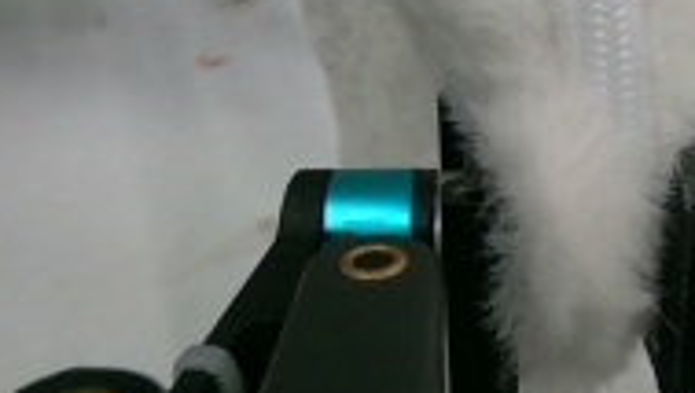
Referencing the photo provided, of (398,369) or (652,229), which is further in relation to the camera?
(652,229)

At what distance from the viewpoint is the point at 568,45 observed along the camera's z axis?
91 millimetres

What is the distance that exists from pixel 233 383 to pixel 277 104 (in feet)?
0.79

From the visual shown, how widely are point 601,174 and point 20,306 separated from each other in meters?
0.20

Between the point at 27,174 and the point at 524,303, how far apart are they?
23.4cm

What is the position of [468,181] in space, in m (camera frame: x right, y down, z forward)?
(0.015, -0.002, 0.094)

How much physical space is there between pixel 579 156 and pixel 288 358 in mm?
45

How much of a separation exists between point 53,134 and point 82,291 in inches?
3.04

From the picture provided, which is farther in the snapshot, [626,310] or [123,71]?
[123,71]

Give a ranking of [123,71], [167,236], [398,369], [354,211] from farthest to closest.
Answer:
[123,71] → [167,236] → [354,211] → [398,369]

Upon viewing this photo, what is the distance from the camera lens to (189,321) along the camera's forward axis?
0.786 ft

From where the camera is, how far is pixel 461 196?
92 mm

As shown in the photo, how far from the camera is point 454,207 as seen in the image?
0.09m

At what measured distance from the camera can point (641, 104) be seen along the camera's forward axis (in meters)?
0.09

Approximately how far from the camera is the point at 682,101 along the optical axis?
0.301 ft

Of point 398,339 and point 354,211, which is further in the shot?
point 354,211

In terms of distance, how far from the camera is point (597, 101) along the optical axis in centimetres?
9.1

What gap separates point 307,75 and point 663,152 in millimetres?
236

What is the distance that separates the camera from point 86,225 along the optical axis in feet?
0.89

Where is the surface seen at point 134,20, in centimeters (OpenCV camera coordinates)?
(-8.6, -7.4, 35.5)

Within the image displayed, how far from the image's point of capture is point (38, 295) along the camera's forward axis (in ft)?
0.83

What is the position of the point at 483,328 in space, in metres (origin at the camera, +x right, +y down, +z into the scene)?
(0.016, 0.016, 0.094)

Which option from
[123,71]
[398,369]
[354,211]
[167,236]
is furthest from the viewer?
[123,71]
